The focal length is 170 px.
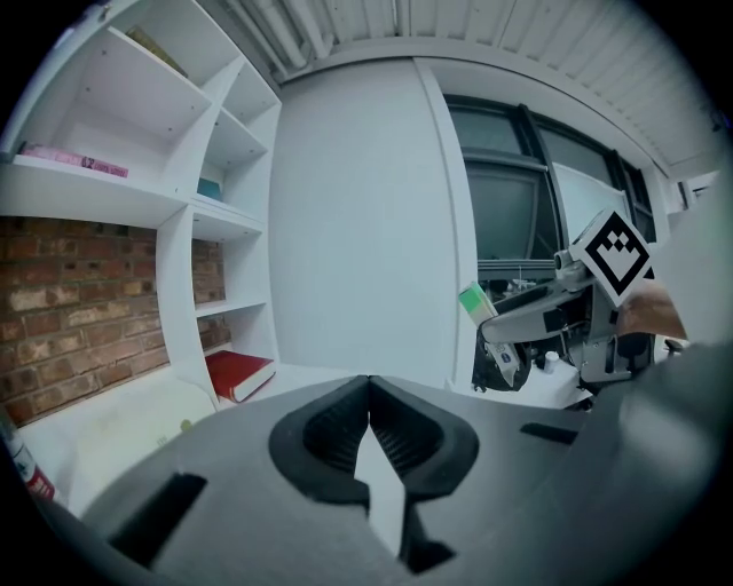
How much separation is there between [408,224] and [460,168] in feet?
1.40

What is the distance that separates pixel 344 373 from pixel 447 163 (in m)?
1.07

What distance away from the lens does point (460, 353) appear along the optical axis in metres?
0.78

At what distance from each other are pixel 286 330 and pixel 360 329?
0.43m

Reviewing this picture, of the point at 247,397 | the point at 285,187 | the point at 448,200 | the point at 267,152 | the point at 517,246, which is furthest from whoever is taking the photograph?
the point at 517,246

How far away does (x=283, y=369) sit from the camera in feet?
1.81

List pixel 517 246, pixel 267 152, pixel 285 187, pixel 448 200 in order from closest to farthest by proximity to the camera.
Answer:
pixel 267 152
pixel 448 200
pixel 285 187
pixel 517 246

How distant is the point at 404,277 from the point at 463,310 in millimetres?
327

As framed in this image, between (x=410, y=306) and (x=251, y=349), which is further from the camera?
(x=410, y=306)

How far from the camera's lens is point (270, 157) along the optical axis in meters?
0.53

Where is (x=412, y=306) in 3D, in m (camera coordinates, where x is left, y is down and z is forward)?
(-0.217, 0.069, 0.806)

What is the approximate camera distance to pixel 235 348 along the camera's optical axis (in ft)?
1.96

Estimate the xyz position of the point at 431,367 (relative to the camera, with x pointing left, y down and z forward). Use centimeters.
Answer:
(-32.8, 39.2, 81.7)

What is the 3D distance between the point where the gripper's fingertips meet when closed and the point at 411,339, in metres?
0.76

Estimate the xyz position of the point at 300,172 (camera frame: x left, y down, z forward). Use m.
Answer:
(0.379, -0.683, 0.835)

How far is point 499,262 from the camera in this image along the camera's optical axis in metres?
0.96

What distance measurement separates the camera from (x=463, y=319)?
0.77m

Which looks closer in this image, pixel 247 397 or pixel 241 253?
pixel 247 397

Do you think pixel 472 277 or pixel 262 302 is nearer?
pixel 262 302

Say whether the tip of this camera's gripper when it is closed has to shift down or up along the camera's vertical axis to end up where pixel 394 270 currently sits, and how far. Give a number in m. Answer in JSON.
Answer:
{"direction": "up", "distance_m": 0.153}

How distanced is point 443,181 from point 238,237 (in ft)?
3.11

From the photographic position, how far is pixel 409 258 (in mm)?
791

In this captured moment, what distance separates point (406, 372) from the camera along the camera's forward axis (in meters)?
0.84

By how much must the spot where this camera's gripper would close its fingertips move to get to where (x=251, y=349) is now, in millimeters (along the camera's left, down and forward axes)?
(458, 172, 471)

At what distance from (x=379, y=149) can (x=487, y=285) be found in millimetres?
1130

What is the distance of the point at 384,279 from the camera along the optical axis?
814 mm

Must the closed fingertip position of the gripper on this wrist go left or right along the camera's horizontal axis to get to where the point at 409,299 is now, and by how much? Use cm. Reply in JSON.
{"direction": "right", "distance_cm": 19.2}
